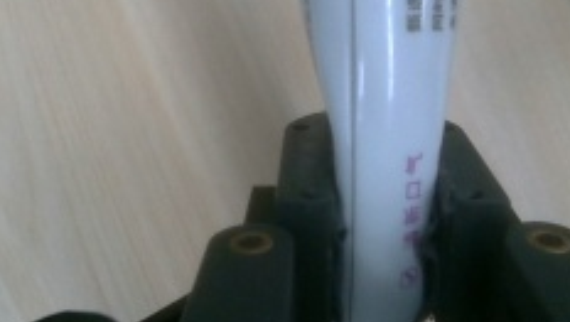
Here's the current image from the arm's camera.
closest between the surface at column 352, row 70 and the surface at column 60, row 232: the surface at column 352, row 70
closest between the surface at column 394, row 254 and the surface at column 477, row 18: the surface at column 394, row 254
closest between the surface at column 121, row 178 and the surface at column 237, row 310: the surface at column 237, row 310
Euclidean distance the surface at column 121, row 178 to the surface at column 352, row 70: 4.0 inches
